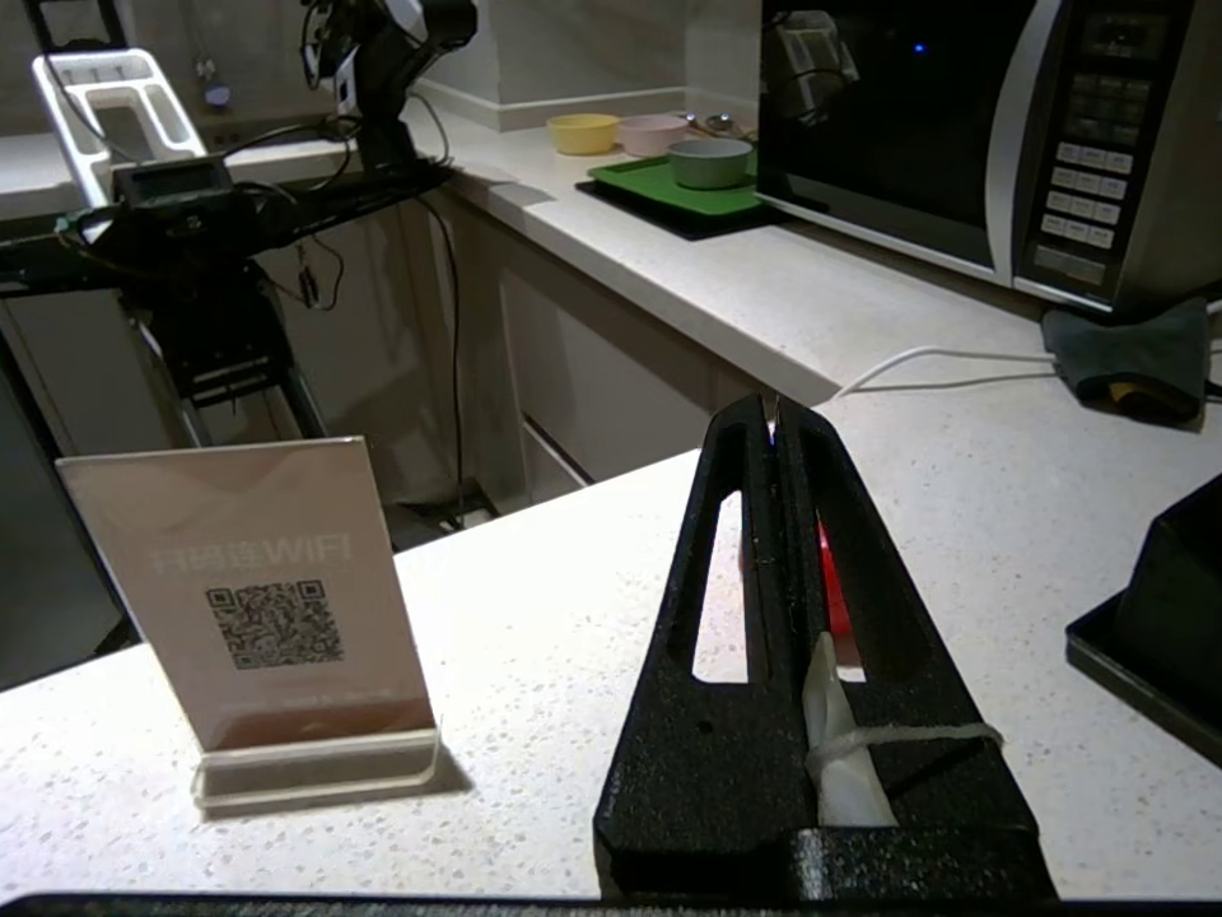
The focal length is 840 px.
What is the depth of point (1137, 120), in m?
0.63
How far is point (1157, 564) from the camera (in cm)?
36.0
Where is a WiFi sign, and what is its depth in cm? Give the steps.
Pixel: (259, 611)
Opposite edges: (151, 650), (400, 586)
Span in the image = √((400 - 151)² + (650 - 586)²) = 257 px
Actual span ≈ 10.0 cm
Distance from the camera = focal length × actual span / span in the image = 840 × 10.0 / 257 = 32.7 cm
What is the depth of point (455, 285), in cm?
155.1
